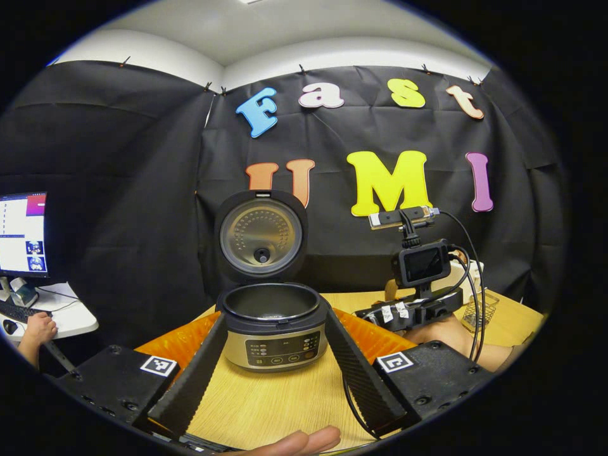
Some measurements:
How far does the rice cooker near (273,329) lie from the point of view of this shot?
251 mm.
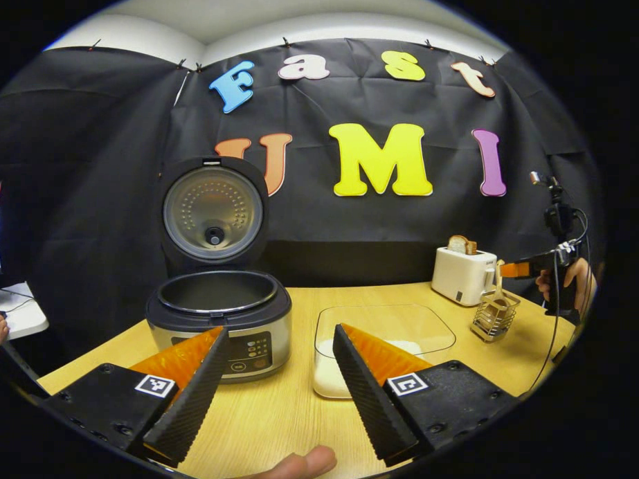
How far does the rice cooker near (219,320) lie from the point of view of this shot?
209 mm.
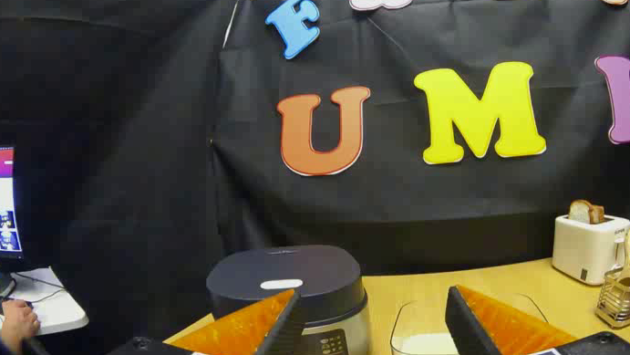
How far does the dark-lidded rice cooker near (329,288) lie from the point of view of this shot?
283 mm.
